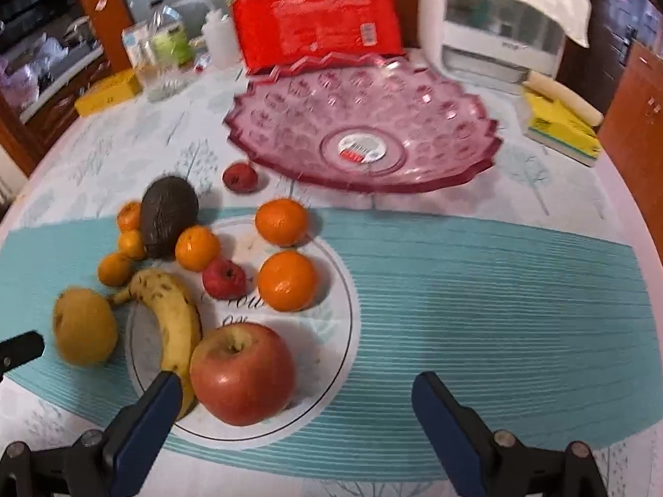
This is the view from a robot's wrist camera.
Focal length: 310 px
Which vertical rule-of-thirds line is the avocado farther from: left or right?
Right
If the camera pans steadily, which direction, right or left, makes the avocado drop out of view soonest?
Right
